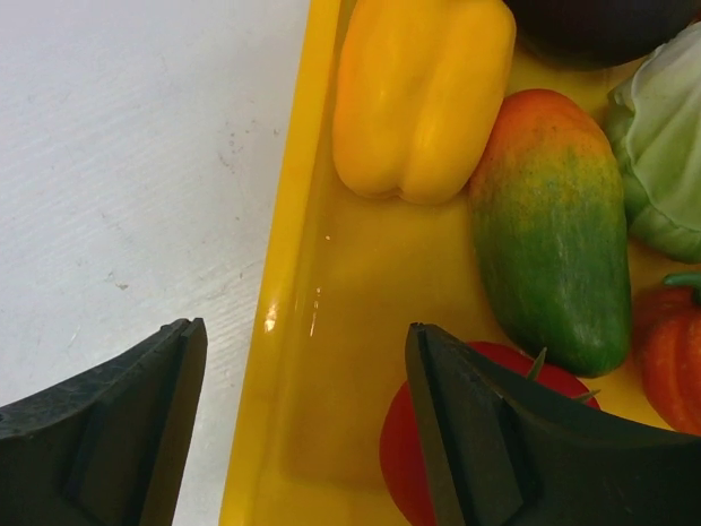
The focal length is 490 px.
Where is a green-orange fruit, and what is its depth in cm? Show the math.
Position in the image: (545, 180)
Edges: (538, 90), (561, 366)
Size in pixels = √((561 - 538)² + (366 - 90)²) = 277 px
Real size ≈ 11.1 cm
Depth = focal length · real size / size in pixels = 490 · 11.1 / 277 = 19.6 cm
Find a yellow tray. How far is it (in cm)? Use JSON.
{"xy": [369, 265], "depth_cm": 23.6}
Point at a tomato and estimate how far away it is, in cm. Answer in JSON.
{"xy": [399, 446], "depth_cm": 18.0}
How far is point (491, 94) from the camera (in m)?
0.18
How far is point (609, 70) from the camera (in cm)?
24.3
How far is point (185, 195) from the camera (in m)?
0.24
